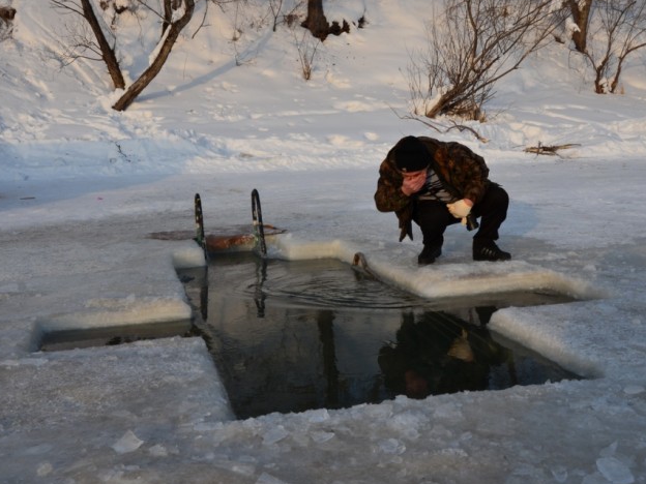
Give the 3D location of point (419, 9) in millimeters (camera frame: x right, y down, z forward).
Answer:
(3194, -7666, 23437)

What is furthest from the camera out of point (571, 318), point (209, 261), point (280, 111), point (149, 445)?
point (280, 111)

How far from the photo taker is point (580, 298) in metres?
3.85

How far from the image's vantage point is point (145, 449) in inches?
83.4

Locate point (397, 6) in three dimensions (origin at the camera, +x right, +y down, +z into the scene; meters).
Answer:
(2.44, -7.77, 23.46)

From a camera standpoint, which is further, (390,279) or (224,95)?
(224,95)

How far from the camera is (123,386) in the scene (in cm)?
263

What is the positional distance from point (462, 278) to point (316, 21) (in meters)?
18.7

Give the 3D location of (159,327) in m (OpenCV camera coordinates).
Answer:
(-0.82, 0.43, 3.64)

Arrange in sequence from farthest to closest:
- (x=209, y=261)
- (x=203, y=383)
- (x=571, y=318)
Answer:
(x=209, y=261) → (x=571, y=318) → (x=203, y=383)

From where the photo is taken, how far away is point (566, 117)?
17767 millimetres

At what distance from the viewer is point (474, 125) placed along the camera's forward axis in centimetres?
1568

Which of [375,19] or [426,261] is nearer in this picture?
[426,261]

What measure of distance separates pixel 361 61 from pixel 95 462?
1948 cm

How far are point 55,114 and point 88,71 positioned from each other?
3020 mm

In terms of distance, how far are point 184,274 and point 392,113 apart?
499 inches

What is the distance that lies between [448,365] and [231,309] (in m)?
1.49

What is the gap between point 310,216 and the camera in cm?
677

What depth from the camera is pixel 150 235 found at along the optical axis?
5.96 meters

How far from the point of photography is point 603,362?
8.74ft

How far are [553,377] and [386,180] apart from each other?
185 cm

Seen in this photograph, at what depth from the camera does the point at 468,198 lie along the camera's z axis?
4.20 meters

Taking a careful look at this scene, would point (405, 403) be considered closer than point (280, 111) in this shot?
Yes
